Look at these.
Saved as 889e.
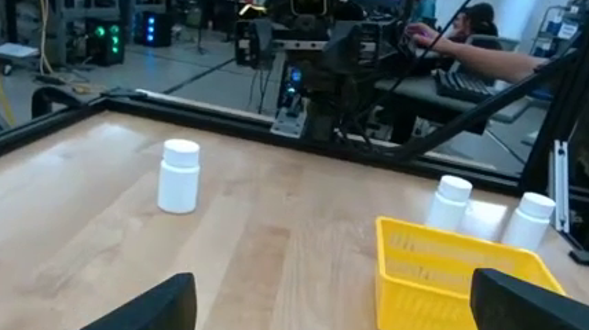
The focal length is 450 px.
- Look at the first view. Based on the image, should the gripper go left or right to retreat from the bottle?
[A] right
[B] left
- A
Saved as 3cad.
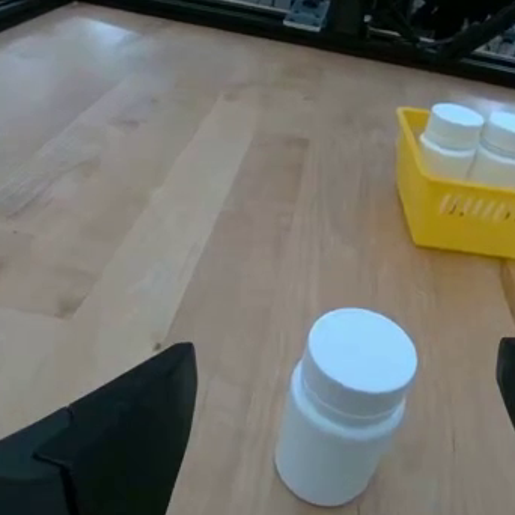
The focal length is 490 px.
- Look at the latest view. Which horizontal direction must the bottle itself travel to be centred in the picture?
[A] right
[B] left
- B
